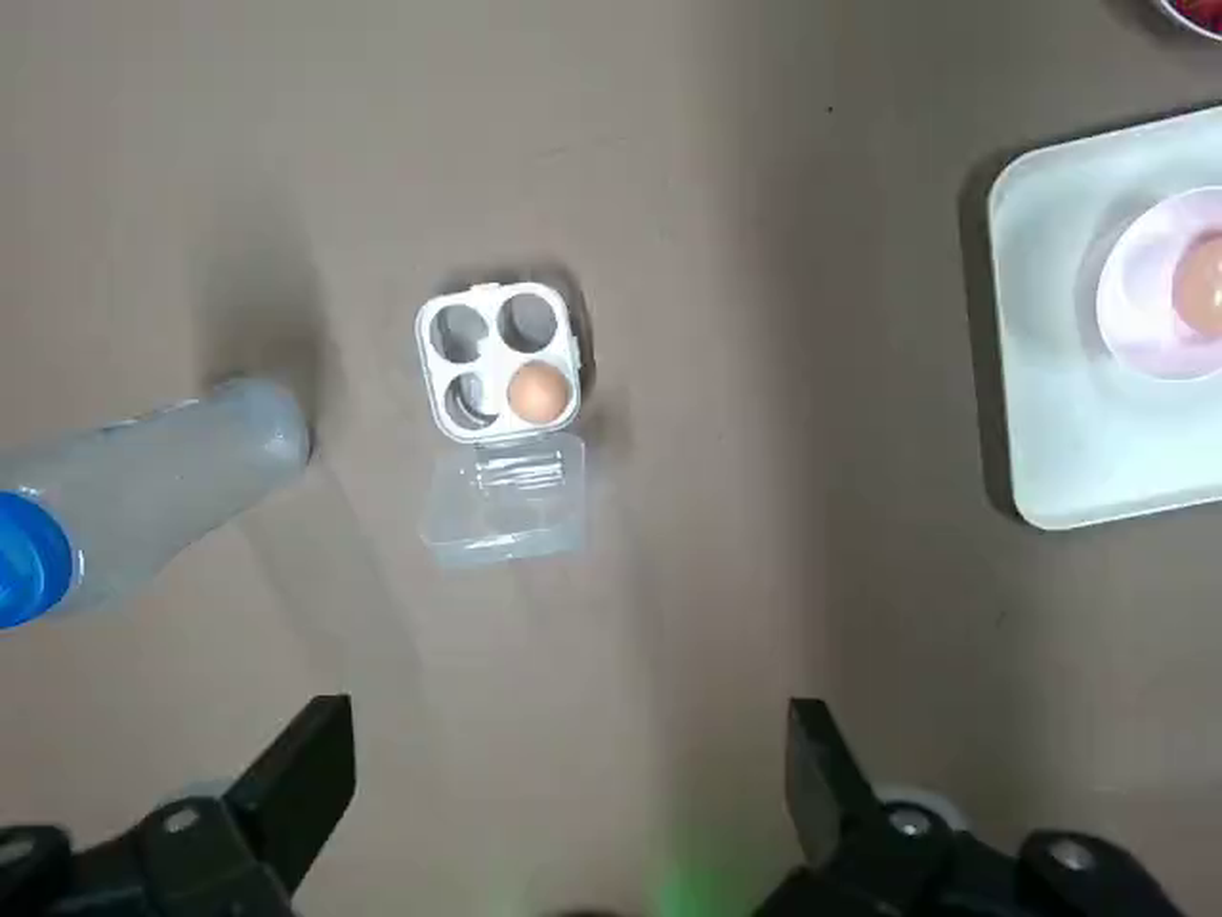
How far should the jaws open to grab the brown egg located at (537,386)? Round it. Side to side, the width of the brown egg located at (537,386) is about 4 cm.
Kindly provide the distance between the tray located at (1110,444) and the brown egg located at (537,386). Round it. Taking depth into account, the tray located at (1110,444) and the brown egg located at (537,386) are 41 cm apart.
